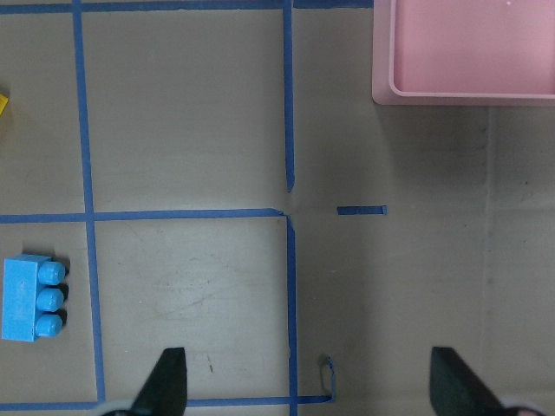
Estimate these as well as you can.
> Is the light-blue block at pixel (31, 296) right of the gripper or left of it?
left
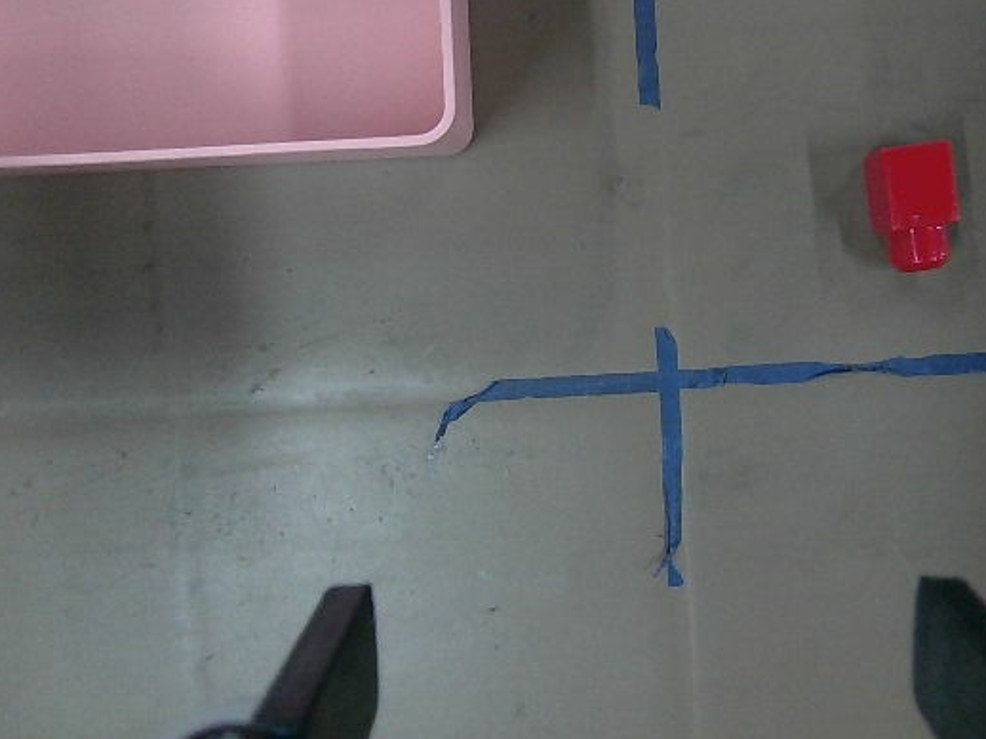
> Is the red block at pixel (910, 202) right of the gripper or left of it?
right
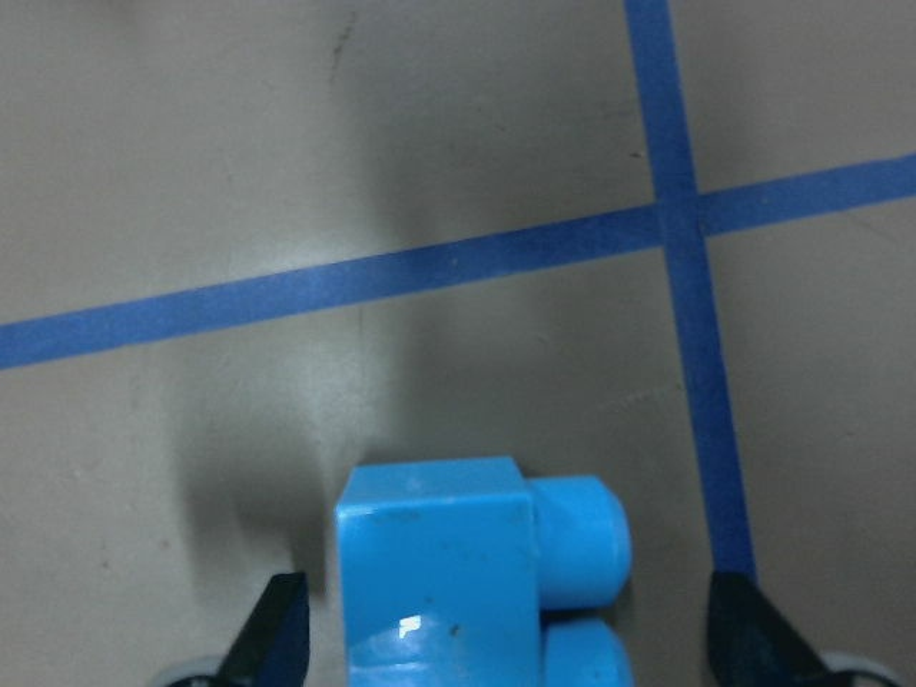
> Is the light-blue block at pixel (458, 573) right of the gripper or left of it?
left
